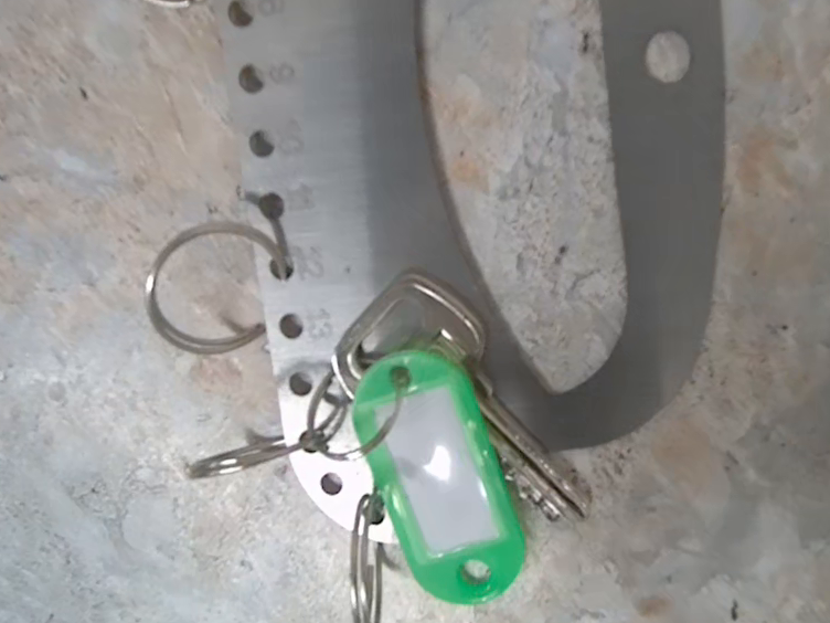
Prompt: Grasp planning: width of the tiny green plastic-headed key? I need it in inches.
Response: About 0.9 in

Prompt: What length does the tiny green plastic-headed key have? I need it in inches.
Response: About 1.9 in

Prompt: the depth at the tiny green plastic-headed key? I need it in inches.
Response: About 5.2 in

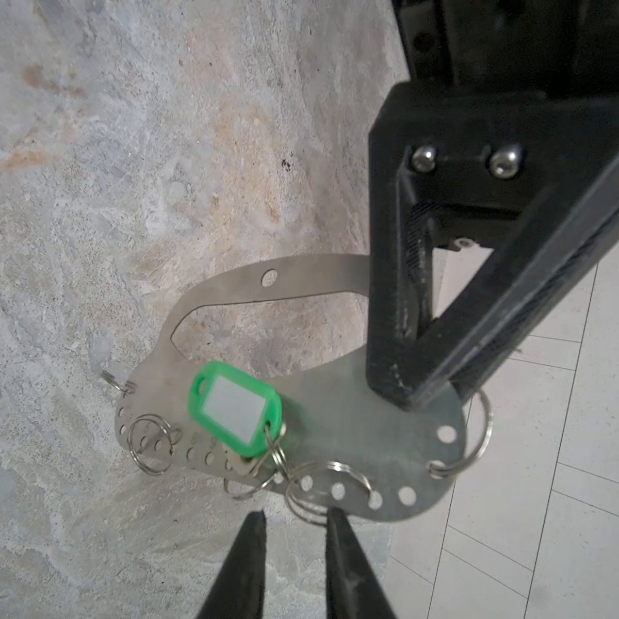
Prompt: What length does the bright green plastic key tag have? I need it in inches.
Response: About 1.3 in

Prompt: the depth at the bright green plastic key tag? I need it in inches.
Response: About 4.3 in

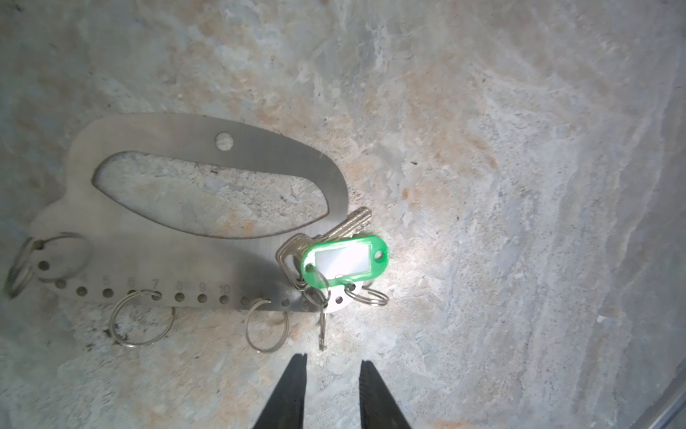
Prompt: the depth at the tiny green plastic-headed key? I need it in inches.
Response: About 5.0 in

